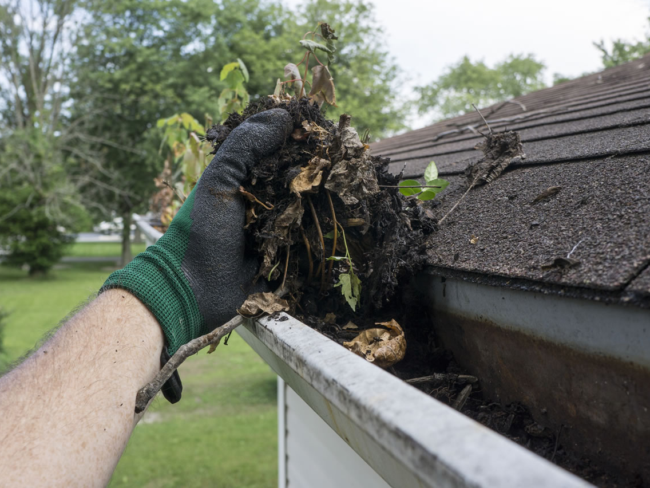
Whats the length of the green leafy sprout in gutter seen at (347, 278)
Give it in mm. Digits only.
60

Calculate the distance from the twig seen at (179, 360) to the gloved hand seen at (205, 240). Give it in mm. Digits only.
82

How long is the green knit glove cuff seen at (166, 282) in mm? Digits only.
116

